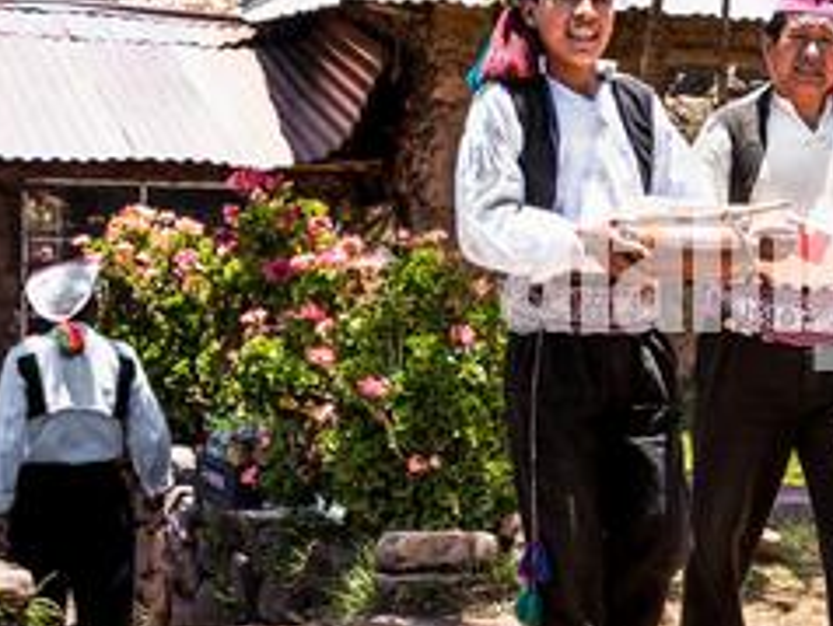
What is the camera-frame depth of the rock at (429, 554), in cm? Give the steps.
Edges: (373, 553), (499, 550)
Real span across the view ≈ 37.8 cm
Span in the image = sqrt((499 - 373)^2 + (553 - 550)^2) = 126 px
Focal length ≈ 2070 px
Depth = focal length * real span / span in the image = 2070 * 37.8 / 126 = 621.0 cm
